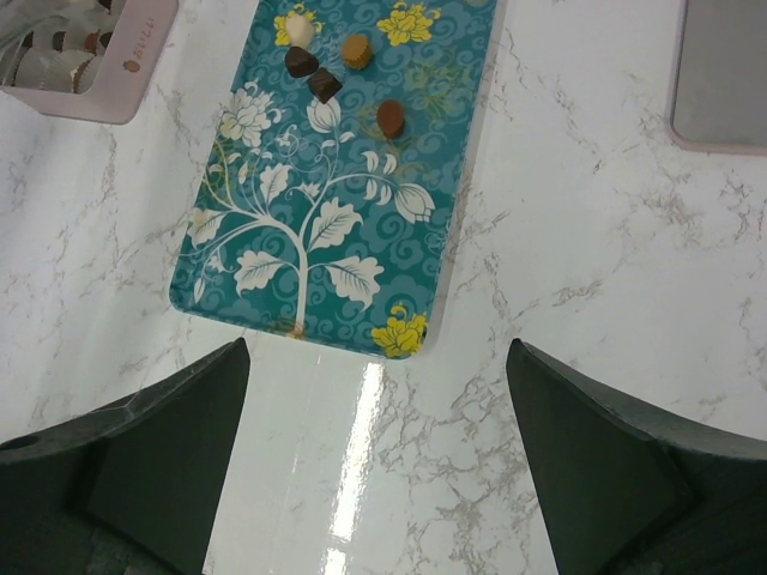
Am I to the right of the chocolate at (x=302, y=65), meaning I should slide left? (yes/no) yes
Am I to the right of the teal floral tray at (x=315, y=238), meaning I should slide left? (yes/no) yes
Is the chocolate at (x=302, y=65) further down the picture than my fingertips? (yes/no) no
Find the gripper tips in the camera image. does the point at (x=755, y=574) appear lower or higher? lower
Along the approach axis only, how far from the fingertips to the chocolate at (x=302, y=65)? approx. 403 millimetres
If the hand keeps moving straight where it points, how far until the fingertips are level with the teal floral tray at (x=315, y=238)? approx. 239 millimetres
